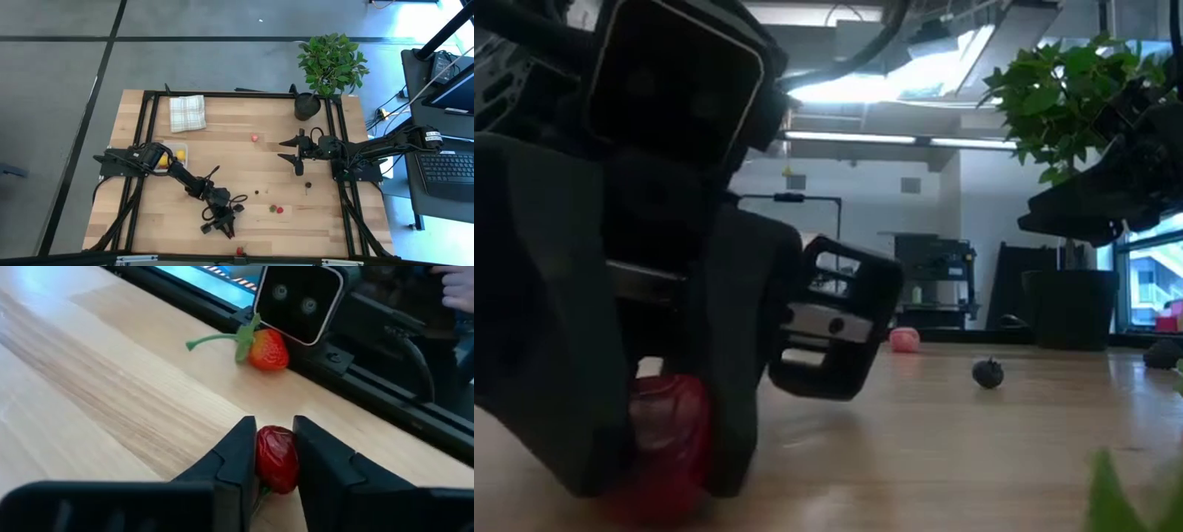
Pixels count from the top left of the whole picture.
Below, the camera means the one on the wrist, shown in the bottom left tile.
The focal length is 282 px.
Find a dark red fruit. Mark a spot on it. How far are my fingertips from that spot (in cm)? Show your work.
Where the fingertips would meet: at (274, 427), depth ~ 11.0 cm
Dark red fruit: at (278, 458), depth ~ 8.9 cm
Forward = object depth - fingertip depth = 8.9 - 11.0 = -2.1 cm
Right of the fingertips ~ -0.1 cm
Down from the fingertips ~ 0.6 cm
Distance = sqrt(forward**2 + right**2 + down**2) = sqrt((-2.1)**2 + (-0.1)**2 + 0.6**2) = 2.2 cm
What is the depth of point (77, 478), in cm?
9.5
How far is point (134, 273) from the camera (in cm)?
21.5
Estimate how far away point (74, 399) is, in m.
0.120
